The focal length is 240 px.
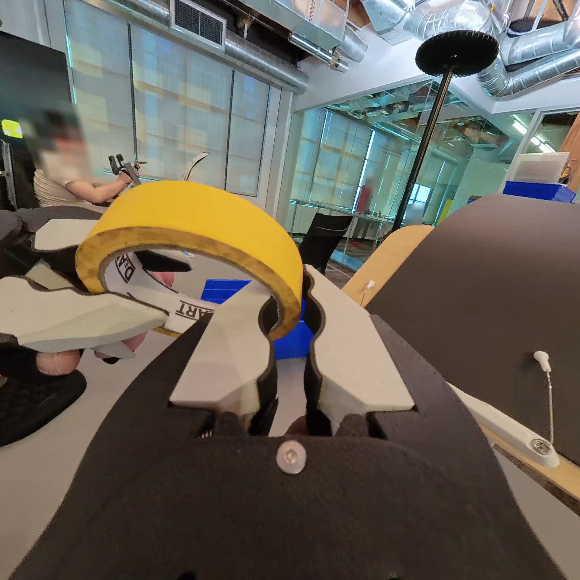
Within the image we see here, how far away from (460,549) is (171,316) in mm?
151

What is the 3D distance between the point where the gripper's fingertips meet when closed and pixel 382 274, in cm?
27.6

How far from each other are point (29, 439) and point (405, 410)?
1.466 feet

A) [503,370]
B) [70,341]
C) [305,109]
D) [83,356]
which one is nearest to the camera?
[70,341]

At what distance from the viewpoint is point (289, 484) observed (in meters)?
0.046

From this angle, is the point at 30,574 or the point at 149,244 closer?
the point at 30,574

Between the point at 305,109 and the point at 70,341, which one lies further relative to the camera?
the point at 305,109

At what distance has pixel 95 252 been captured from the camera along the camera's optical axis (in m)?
0.088

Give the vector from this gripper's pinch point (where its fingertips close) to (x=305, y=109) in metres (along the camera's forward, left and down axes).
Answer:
(4.279, -0.283, -3.267)

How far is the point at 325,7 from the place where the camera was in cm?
266.2

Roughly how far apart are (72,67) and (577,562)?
5584 millimetres

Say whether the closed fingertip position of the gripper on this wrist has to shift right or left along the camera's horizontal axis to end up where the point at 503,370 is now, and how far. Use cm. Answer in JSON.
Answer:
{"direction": "right", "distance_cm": 22.1}

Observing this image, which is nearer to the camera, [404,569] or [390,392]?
[404,569]

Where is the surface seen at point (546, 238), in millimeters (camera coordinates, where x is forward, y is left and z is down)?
(335, -353, -70)

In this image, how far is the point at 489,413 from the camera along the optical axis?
226mm

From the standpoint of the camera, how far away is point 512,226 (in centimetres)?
36.7

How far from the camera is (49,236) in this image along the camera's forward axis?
13.5 centimetres

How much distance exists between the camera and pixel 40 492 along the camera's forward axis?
10.02 inches

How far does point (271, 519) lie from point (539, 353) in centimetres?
32.5

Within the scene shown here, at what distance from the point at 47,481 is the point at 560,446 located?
50.1 centimetres

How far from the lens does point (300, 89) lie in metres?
4.266

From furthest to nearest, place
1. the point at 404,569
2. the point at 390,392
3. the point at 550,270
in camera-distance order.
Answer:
the point at 550,270 → the point at 390,392 → the point at 404,569

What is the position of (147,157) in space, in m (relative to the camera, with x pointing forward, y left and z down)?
(4.107, 2.409, -2.241)

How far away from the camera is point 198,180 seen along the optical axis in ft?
15.180

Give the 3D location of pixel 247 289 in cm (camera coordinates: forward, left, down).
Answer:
(10.8, 1.9, 0.0)

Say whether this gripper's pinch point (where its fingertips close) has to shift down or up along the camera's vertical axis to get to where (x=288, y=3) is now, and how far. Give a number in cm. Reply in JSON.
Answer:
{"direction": "up", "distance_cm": 292.9}

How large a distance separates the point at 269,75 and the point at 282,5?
5.157 feet
